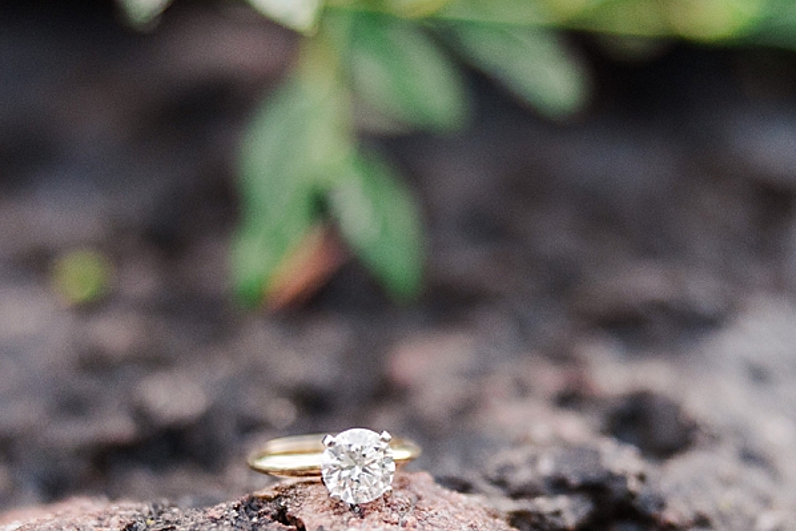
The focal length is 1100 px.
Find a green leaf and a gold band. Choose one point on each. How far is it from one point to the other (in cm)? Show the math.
Green leaf: pixel (285, 176), depth ≈ 16.1 cm
Gold band: pixel (310, 455), depth ≈ 11.9 cm
Offset in the image plane ≈ 3.3 cm
Depth offset = 16.1 - 11.9 = 4.2 cm
Total distance = √(offset in the image plane² + depth offset²) = √(3.3² + 4.2²) = 5.3 cm
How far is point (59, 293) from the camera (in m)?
0.17
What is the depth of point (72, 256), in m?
0.18
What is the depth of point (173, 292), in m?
0.17
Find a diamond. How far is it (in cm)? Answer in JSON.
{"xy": [358, 465], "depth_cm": 11.0}
